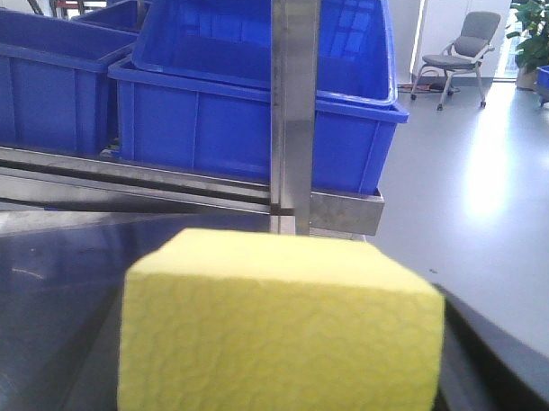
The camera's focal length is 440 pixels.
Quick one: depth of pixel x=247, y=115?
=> 27.2 in.
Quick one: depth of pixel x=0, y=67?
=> 26.7 in.
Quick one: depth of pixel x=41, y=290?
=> 20.0 in.
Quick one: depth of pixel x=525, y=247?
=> 80.9 in.
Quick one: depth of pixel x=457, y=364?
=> 3.5 in.
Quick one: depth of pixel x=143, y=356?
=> 3.0 in.
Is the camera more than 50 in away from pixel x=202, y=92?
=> No.
